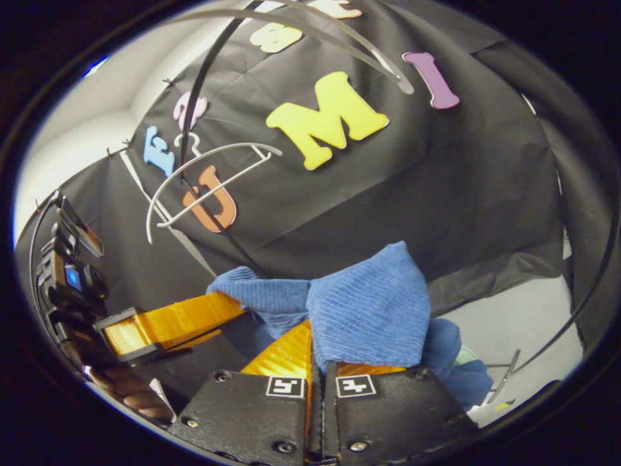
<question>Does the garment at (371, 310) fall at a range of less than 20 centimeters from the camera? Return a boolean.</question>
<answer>True</answer>
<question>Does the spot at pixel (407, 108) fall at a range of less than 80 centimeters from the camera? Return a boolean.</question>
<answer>True</answer>
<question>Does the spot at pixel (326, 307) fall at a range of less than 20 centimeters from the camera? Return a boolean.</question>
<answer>True</answer>
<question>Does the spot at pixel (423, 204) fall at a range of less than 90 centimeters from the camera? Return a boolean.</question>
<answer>True</answer>
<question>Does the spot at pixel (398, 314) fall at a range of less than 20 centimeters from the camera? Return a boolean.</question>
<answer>True</answer>
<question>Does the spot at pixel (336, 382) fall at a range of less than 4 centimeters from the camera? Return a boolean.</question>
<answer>False</answer>
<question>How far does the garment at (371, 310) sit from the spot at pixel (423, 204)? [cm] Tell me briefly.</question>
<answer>The straight-line distance between the spot at pixel (423, 204) and the garment at (371, 310) is 70.3 centimeters.</answer>
